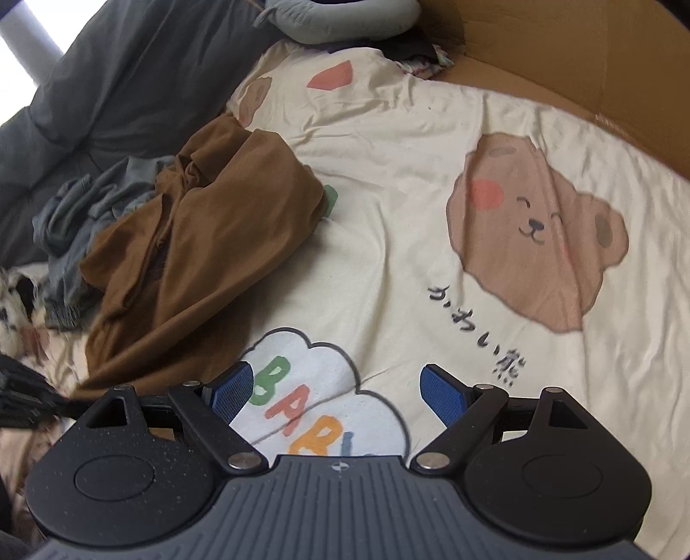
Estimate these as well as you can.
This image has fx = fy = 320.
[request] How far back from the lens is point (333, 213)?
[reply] 32.1 cm
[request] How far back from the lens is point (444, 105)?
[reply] 34.3 cm
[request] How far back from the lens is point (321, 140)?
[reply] 38.2 cm
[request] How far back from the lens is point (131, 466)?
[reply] 4.8 cm
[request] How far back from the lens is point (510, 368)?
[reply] 19.6 cm
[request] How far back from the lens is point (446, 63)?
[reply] 42.4 cm
